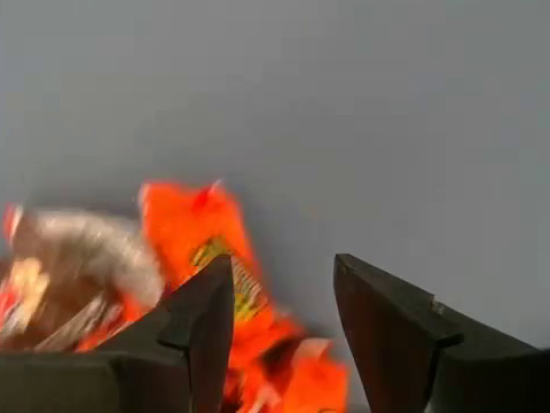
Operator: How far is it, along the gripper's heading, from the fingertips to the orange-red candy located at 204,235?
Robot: approx. 2.0 centimeters
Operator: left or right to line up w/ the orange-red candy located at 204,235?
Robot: left
